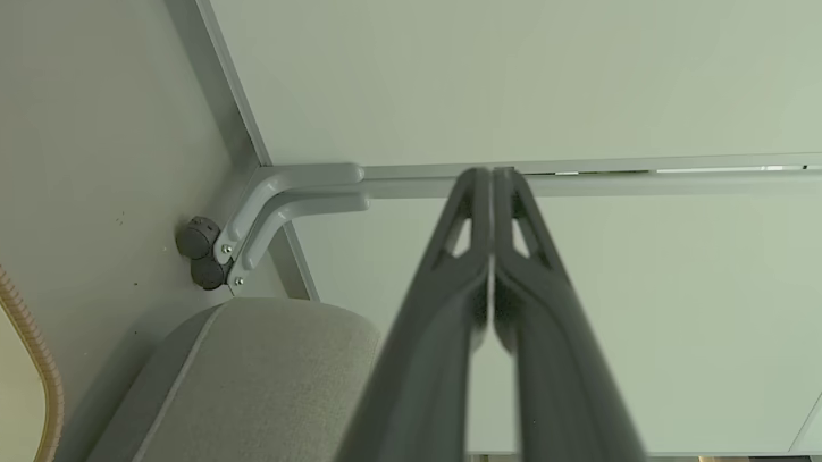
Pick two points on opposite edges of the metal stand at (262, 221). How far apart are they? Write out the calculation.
True size ~ 29.3 cm
Endpoints: (190, 268), (351, 164)
Size in pixels = sqrt((351 - 190)**2 + (268 - 164)**2) = 192 px
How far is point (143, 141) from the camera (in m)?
0.750
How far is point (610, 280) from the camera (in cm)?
110.4
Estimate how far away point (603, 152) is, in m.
0.918
